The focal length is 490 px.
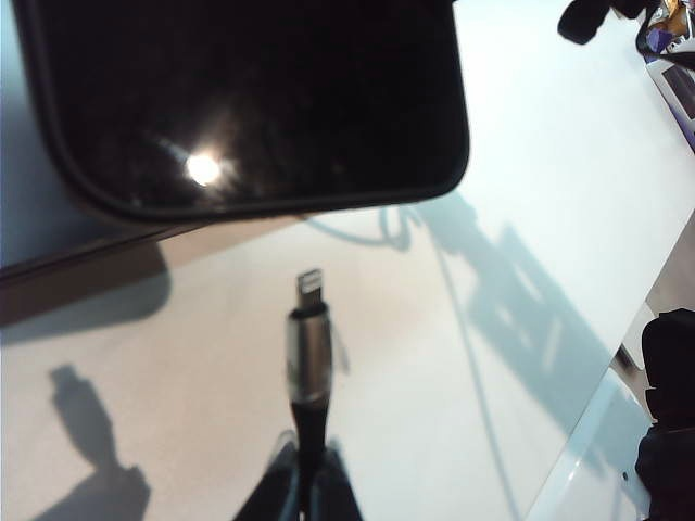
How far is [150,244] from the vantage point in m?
0.177

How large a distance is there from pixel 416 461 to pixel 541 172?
296 millimetres

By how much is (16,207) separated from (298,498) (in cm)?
11.5

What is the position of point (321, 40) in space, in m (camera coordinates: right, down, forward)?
(-0.006, -0.040, 0.090)

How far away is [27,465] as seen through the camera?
13.3 cm

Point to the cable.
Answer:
(310,359)

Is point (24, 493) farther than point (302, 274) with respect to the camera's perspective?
No

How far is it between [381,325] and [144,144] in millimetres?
177

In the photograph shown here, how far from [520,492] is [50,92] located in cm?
26.7

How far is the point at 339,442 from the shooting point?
0.649 feet

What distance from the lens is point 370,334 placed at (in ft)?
0.756

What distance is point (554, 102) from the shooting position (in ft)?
1.682

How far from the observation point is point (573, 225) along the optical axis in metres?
0.427

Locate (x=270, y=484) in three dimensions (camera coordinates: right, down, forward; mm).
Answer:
(-14, 37, 81)

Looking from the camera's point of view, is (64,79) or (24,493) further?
(24,493)

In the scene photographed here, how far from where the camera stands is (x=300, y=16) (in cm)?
8.8

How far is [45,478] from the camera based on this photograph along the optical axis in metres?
0.134

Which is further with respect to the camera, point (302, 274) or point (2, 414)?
point (302, 274)
